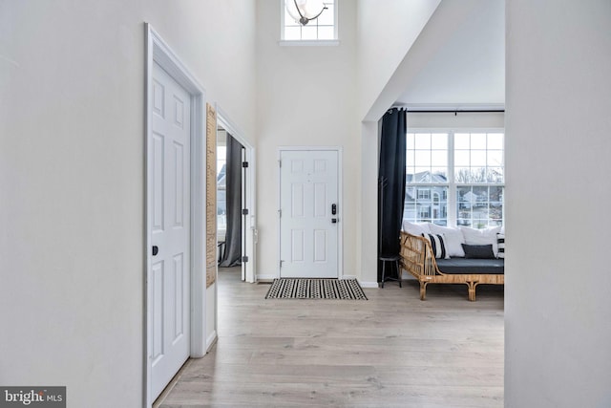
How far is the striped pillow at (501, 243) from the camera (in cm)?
427.0
